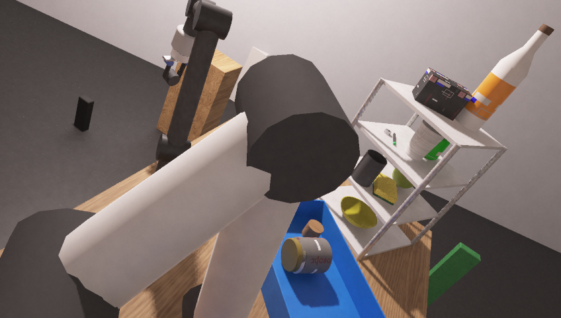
(1) distance camera the cup at pixel (423, 141)
Solution: 1.053 m
(2) What is the depth value of the cylinder at pixel (312, 229)?
Solution: 1.054 m
(3) Figure out whether point (244, 103) or the bottle at pixel (501, 82) is nearer the camera.
Solution: point (244, 103)
(4) So which is further, point (268, 131) or point (285, 66)?
Solution: point (285, 66)
(5) Is point (320, 273) more in the foreground than point (268, 156)?
Solution: no
(6) Point (337, 130) is how far from the camera?
Solution: 0.333 m
(7) How far does point (248, 296) lie from the point of view of this shot?
Solution: 0.511 m
(8) What is the Euclidean distance between the cylinder at pixel (312, 229) and the cup at pixel (423, 141)?
Solution: 0.397 m
